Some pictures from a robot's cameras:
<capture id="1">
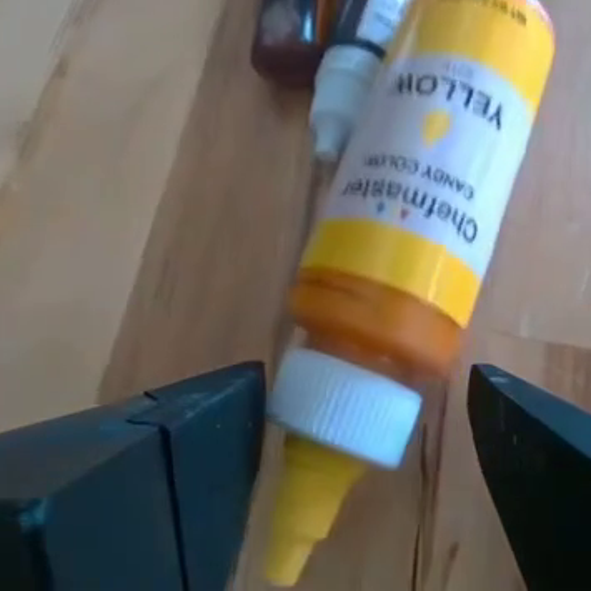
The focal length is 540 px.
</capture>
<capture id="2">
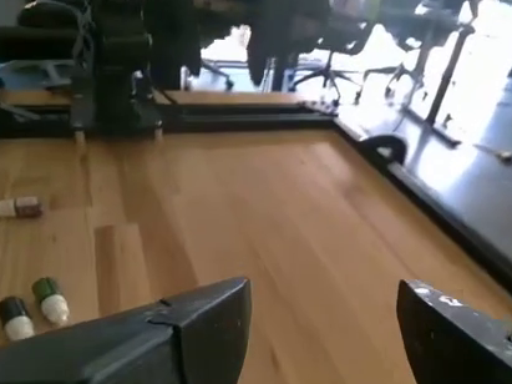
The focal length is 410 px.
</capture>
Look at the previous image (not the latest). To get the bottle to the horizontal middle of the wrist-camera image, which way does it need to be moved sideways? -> Left
